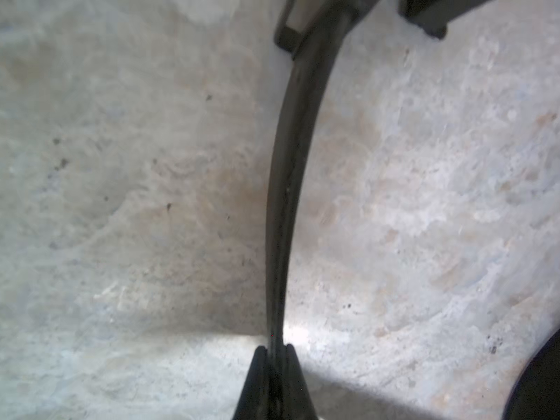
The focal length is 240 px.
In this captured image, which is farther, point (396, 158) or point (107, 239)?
point (396, 158)

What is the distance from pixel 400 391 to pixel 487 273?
0.258 feet

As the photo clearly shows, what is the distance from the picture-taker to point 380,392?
5.09 inches

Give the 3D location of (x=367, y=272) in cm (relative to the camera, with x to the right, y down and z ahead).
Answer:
(4.1, 2.8, 11.1)

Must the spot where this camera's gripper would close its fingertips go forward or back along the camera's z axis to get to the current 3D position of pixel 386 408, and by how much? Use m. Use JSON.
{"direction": "forward", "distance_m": 0.040}

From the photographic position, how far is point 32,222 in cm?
7.4

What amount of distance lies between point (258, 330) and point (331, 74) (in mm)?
102

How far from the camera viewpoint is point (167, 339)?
93 mm

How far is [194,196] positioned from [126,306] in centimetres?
4.7

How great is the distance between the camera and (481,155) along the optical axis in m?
0.113

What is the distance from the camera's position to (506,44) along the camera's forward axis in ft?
0.342

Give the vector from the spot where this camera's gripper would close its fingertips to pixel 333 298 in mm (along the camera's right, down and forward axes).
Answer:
(26, -15, 16)

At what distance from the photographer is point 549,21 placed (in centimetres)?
10.7

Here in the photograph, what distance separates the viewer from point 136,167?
0.079 metres

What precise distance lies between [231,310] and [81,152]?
7.4 cm

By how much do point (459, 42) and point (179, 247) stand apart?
135mm

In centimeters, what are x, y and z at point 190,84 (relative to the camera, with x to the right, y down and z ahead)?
(-3.0, -3.8, 7.8)

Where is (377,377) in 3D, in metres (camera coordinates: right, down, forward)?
(0.053, 0.086, 0.126)

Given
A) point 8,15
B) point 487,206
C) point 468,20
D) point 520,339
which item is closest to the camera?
point 8,15

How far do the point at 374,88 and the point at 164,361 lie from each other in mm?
133

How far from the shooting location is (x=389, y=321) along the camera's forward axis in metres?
0.120

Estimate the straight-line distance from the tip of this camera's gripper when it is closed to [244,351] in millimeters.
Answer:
18

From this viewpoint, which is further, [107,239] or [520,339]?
[520,339]

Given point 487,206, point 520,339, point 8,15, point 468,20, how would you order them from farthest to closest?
point 520,339 → point 487,206 → point 468,20 → point 8,15

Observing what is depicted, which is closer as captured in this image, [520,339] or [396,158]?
[396,158]

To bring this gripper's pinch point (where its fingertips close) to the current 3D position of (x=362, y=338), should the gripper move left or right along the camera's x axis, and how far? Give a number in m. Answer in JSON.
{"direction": "right", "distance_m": 0.043}

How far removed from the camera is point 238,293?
0.316 ft
